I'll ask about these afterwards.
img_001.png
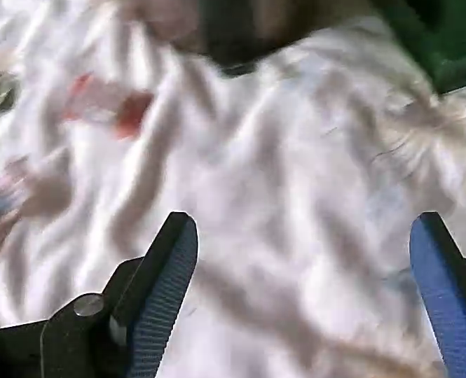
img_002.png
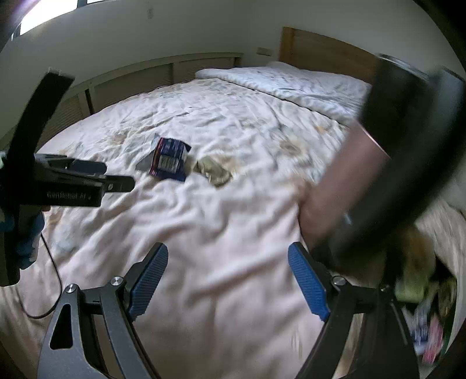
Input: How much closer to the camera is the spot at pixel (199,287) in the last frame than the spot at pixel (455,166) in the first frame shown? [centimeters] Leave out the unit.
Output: 6.2
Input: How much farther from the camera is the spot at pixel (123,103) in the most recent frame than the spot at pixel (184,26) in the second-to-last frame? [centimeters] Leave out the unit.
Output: 22.8
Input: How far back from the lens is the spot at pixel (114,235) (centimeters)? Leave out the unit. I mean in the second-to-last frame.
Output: 23.3
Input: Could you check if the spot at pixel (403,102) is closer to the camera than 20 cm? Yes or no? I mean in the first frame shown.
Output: No
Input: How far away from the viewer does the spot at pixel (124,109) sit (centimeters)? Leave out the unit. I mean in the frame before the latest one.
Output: 26.1
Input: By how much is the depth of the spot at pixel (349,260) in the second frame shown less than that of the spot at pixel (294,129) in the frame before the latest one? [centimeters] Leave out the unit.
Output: 8.5
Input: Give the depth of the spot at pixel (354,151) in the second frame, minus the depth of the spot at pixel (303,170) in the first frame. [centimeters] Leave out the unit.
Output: -10.8
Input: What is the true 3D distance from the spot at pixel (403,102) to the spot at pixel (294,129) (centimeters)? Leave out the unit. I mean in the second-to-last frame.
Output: 7.2
